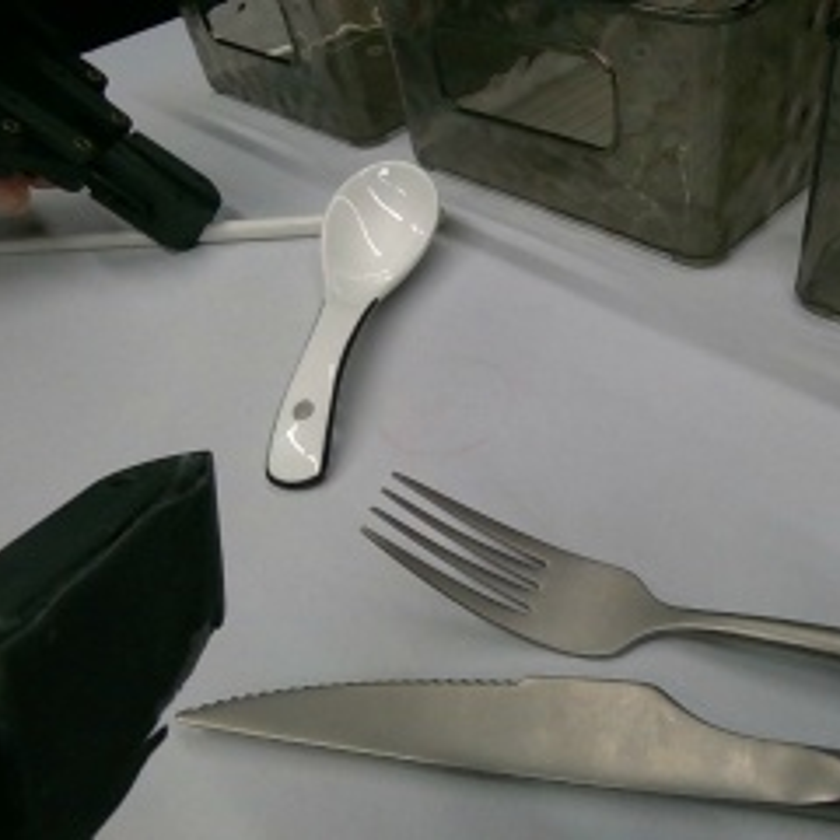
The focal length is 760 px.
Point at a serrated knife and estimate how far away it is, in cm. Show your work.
Pixel: (600, 733)
Endpoints: (650, 792), (664, 695)
Span in pixels = √((664 - 650)² + (792 - 695)²) = 98 px
Actual span ≈ 1.7 cm
Depth = focal length · actual span / span in pixels = 760 · 1.7 / 98 = 13.2 cm
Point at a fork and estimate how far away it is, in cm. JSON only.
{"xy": [558, 596], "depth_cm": 16.5}
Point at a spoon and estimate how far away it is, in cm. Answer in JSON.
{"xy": [383, 211], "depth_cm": 26.6}
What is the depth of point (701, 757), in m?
0.137
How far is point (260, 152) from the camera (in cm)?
35.6
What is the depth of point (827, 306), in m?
0.215
